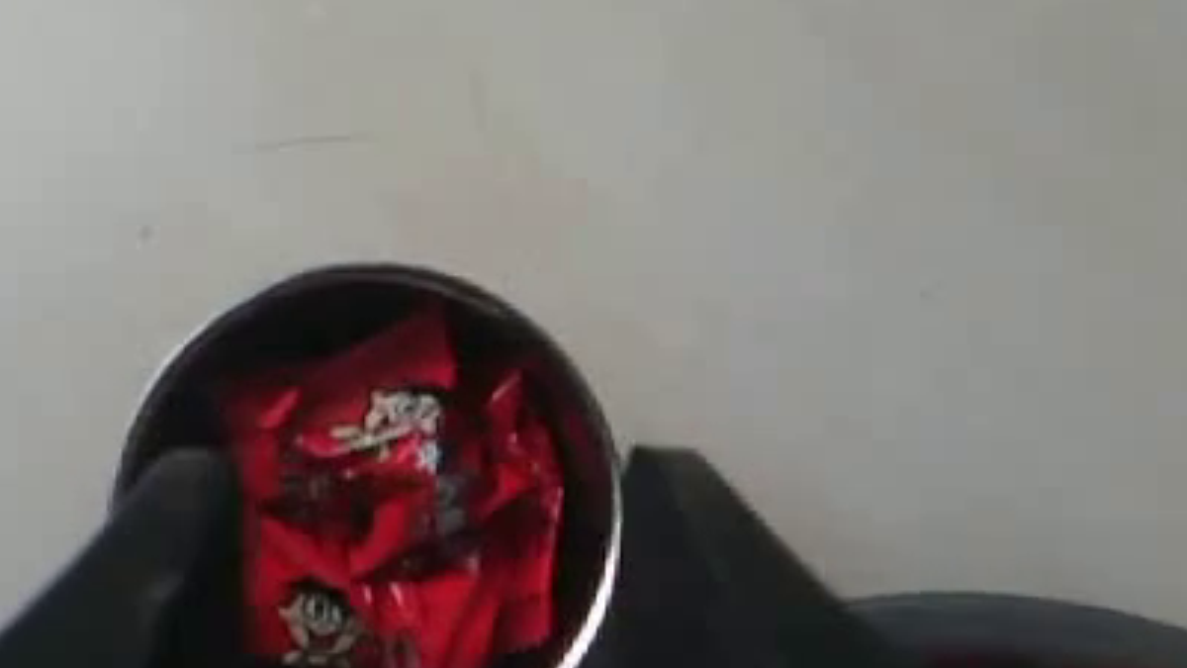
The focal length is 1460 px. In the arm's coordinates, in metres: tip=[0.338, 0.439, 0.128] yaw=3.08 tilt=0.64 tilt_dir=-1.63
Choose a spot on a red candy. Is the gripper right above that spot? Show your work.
Red candy: at (402, 485)
Spot straight below the gripper: (421, 567)
Offset right in the picture ≈ -0.003 m
Offset up in the picture ≈ 0.011 m
Picture right, in the arm's axes = (cos(yaw), sin(yaw)) = (cos(3.08), sin(3.08)) = (-0.998, 0.062)
Picture up, in the arm's axes = (-sin(yaw), cos(yaw)) = (-0.062, -0.998)
Move = offset right × picture right + offset up × picture up = -0.003 × (-0.998, 0.062) + 0.011 × (-0.062, -0.998) = (0.002, -0.011) m
New position = tip + move = (0.338, 0.439) + (0.002, -0.011) = (0.340, 0.428) m
Distance to move = √(0.002² + (-0.011)²) = 0.011 m
Lined up (within 0.02 m)? 0.011 < 0.02, so yes
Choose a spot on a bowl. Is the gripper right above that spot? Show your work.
Bowl: at (330, 307)
Spot straight below the gripper: (421, 567)
Offset right in the picture ≈ -0.013 m
Offset up in the picture ≈ 0.034 m
Picture right, in the arm's axes = (cos(yaw), sin(yaw)) = (cos(3.08), sin(3.08)) = (-0.998, 0.062)
Picture up, in the arm's axes = (-sin(yaw), cos(yaw)) = (-0.062, -0.998)
Move = offset right × picture right + offset up × picture up = -0.013 × (-0.998, 0.062) + 0.034 × (-0.062, -0.998) = (0.011, -0.035) m
New position = tip + move = (0.338, 0.439) + (0.011, -0.035) = (0.349, 0.404) m
Distance to move = √(0.011² + (-0.035)²) = 0.037 m
Lined up (within 0.02 m)? 0.037 ≥ 0.02, so no
